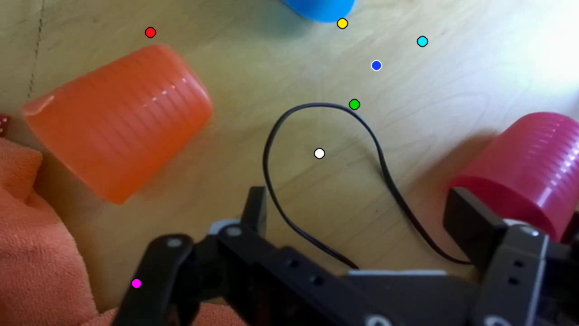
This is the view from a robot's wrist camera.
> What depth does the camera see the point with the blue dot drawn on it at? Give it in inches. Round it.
11 inches
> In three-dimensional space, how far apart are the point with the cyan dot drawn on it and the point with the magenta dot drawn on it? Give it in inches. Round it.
11 inches
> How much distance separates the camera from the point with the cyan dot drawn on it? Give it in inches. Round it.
11 inches
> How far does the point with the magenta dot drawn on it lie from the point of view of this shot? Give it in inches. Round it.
4 inches
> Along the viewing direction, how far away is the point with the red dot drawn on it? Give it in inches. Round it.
10 inches
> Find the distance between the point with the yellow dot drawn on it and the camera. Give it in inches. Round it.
11 inches
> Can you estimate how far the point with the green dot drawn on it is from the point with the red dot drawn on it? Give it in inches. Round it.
6 inches
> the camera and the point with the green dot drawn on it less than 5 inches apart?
no
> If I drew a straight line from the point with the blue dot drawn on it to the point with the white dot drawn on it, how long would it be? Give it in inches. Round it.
3 inches
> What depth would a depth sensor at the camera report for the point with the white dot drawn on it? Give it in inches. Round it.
10 inches
